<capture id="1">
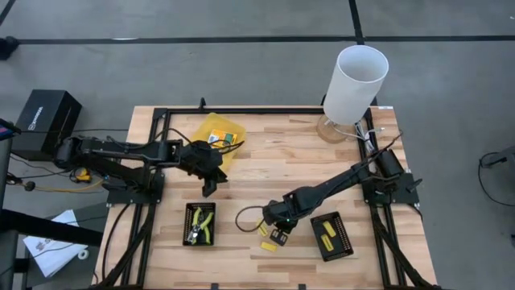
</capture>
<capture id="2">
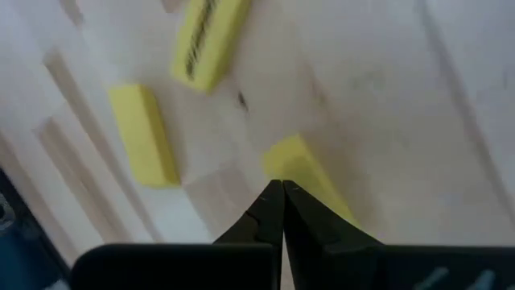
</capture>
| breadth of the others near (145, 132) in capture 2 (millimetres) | 23 |
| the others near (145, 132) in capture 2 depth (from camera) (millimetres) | 131 |
